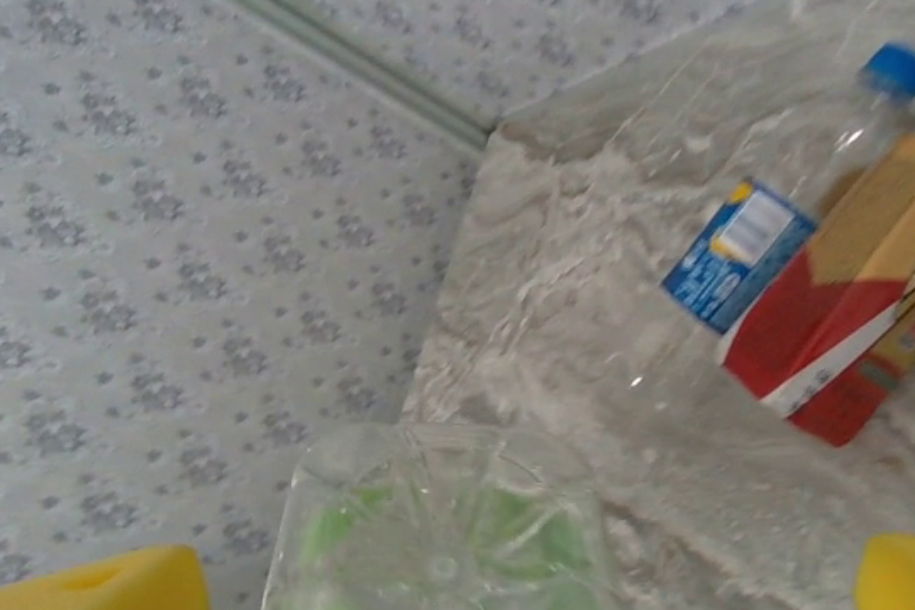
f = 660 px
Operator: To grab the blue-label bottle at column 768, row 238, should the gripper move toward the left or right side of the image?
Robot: right
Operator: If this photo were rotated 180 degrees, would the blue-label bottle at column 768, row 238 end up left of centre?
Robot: yes
